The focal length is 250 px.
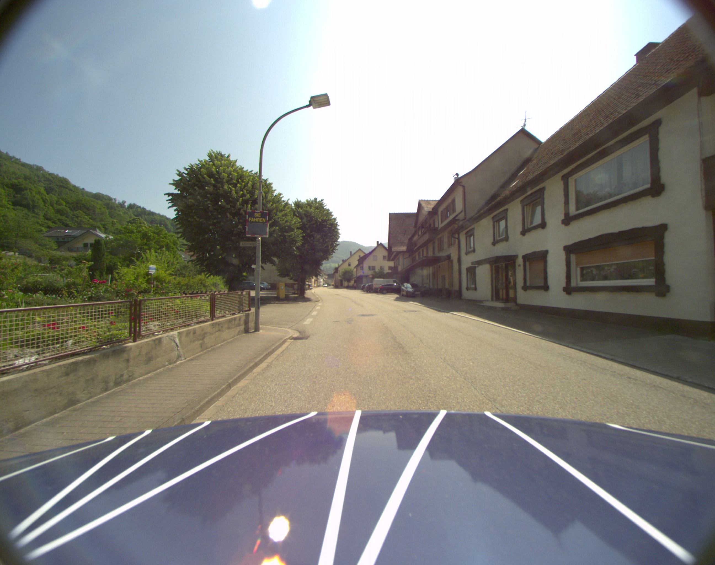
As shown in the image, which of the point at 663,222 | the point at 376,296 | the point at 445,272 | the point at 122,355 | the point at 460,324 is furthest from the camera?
the point at 376,296

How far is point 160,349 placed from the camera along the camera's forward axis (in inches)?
169

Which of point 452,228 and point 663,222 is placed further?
point 452,228

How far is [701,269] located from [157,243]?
61.8m

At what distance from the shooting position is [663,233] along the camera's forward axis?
20.3 feet

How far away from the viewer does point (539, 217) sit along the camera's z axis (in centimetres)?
1142

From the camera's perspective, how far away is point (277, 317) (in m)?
12.0

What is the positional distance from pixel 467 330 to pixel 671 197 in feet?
19.2

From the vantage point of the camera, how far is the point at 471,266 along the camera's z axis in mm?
18106

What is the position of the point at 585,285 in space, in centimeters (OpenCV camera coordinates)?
(784, 2, 867)

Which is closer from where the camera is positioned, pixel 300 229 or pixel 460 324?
pixel 460 324

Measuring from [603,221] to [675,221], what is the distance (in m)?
1.90

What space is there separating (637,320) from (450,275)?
16.0m

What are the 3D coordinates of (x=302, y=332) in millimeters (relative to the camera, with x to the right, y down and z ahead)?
(-1952, 1645, 8739)

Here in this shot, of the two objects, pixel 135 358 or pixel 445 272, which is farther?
pixel 445 272

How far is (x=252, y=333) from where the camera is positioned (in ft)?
26.0

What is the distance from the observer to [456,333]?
8.08 m

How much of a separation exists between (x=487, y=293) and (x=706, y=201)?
10.5m

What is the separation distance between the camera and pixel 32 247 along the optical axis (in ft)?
198

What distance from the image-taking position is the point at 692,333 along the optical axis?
573cm

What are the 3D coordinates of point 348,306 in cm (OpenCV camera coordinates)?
(-76, 149, 1774)

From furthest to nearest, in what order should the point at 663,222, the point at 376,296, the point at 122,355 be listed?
the point at 376,296
the point at 663,222
the point at 122,355

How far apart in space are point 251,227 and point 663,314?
11.2m
